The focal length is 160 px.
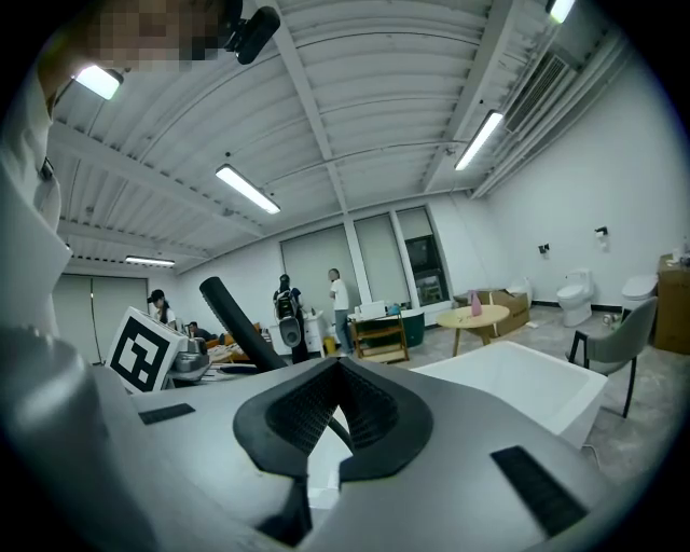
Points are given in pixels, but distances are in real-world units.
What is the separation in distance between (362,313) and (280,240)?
2.429m

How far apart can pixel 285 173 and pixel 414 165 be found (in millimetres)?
2007

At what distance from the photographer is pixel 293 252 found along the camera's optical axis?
3.432m

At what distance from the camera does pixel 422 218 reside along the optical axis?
3158mm

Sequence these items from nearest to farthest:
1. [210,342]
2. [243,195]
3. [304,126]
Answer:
[304,126], [243,195], [210,342]

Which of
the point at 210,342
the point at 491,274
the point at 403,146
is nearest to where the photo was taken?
the point at 403,146

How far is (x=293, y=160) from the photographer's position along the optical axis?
173.9cm

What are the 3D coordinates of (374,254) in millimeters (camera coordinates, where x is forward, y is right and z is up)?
(3221, 643, 452)

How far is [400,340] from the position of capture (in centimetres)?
225.6

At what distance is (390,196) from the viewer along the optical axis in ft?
9.558

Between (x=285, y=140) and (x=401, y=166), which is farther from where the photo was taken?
(x=401, y=166)

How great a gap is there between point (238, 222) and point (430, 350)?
12.187 ft

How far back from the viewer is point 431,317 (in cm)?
288.9

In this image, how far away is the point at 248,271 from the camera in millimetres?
3445

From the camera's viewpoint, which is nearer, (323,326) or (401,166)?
(401,166)

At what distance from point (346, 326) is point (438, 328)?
177.3 cm

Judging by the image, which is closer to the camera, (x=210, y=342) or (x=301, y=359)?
(x=301, y=359)

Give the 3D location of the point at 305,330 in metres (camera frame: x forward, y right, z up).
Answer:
(2.732, -0.642, -0.922)

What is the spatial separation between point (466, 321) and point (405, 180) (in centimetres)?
271.8

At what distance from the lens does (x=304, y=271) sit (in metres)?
3.355

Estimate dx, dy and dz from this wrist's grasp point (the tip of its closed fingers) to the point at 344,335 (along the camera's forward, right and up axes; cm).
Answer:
(255.1, 3.8, -92.9)

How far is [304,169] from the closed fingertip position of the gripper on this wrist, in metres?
2.122

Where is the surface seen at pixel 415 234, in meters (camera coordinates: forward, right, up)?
(3.157, 1.510, 0.891)

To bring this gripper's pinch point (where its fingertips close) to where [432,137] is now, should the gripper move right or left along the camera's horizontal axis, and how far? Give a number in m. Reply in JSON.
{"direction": "right", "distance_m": 1.208}

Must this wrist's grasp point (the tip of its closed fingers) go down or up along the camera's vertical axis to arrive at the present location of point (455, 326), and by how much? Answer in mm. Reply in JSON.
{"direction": "down", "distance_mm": 274}

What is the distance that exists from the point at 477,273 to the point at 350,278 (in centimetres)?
254.2

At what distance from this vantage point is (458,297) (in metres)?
2.537
